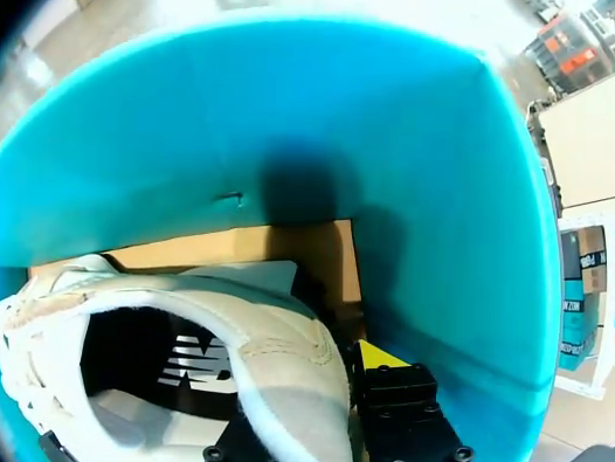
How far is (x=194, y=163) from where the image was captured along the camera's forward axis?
0.248 ft

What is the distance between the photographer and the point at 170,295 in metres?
0.080

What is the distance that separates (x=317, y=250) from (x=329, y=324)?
0.164 feet

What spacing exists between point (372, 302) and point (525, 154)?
0.417 ft

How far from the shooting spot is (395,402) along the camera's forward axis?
0.065m

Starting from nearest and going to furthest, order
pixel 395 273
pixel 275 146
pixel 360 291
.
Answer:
pixel 275 146
pixel 395 273
pixel 360 291

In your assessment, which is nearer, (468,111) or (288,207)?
(468,111)

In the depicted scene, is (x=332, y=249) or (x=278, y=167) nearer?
(x=278, y=167)

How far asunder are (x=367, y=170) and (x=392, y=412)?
0.092 meters

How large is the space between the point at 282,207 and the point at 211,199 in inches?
1.54

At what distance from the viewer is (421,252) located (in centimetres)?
8.4

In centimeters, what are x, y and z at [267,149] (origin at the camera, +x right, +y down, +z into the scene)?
(-1.3, -2.7, 7.6)

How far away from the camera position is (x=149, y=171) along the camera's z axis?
7.2 cm

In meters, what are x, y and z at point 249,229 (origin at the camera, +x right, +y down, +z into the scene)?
(-0.039, -0.001, 0.161)

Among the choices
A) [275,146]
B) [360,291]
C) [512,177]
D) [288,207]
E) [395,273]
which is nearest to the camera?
[512,177]

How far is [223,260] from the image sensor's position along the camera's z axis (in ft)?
0.513

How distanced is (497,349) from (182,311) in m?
0.102

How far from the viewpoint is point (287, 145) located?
0.076 meters

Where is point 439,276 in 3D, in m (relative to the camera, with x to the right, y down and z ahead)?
(0.045, 0.015, 0.074)

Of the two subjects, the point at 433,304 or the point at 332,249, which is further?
the point at 332,249

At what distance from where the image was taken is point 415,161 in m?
0.078

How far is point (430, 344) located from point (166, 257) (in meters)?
0.167

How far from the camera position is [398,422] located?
5.4 cm
